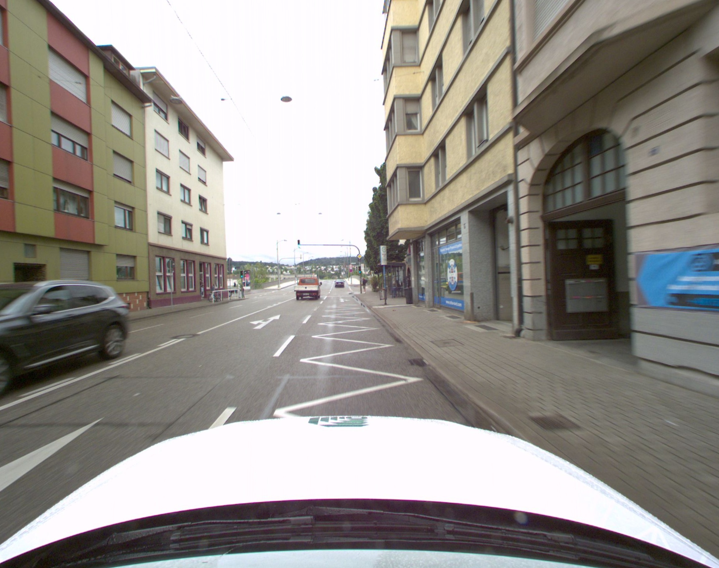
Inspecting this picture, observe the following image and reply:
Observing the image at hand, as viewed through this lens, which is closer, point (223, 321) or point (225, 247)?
point (223, 321)

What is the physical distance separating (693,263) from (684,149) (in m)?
1.31

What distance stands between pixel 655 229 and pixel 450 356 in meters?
3.65

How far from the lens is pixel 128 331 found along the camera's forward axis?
7.87m

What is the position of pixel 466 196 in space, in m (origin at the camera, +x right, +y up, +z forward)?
(3.29, 2.72, 11.61)

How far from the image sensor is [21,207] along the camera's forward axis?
1327 cm

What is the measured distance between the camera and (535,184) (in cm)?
792

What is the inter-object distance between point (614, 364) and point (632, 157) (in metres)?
2.98

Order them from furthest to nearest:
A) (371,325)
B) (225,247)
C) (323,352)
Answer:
(225,247)
(371,325)
(323,352)

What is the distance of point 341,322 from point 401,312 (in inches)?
132

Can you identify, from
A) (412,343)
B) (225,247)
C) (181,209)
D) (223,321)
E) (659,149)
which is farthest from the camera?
(225,247)

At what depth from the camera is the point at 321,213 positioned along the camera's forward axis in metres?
42.8

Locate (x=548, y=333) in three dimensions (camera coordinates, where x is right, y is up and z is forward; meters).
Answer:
(3.98, -1.05, 8.03)

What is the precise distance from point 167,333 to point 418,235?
40.6ft

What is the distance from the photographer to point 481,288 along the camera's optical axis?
10.9 m

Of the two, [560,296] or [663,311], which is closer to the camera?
[663,311]

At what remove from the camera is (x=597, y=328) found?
8042mm

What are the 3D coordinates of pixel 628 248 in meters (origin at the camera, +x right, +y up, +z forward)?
(3.73, 0.49, 5.34)

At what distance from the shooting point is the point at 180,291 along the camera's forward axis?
27988 mm

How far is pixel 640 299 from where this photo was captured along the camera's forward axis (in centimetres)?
520

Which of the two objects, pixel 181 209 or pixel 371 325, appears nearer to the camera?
pixel 371 325

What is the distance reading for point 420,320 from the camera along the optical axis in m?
12.4

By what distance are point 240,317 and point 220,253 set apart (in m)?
25.0
